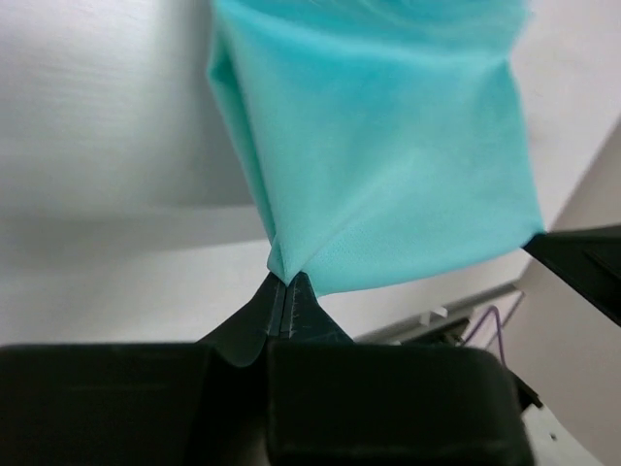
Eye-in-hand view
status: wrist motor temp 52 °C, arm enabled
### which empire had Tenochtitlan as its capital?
Tenochtitlan was the capital of the Aztec Empire.

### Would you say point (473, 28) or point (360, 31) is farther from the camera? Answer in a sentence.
That would be point (473, 28).

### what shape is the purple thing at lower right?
Thin and curved, like a loop

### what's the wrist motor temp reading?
52 °C

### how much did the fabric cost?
The photo can't tell us what it cost.

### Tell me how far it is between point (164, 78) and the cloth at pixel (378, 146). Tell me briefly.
Around 12.7 cm, point to point.

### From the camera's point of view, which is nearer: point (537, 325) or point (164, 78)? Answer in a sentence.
Point (164, 78) is closer to the camera.

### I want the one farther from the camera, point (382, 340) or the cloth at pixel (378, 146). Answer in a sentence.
The farther one is point (382, 340).

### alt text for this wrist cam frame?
Gripper pinching a piece of fabric

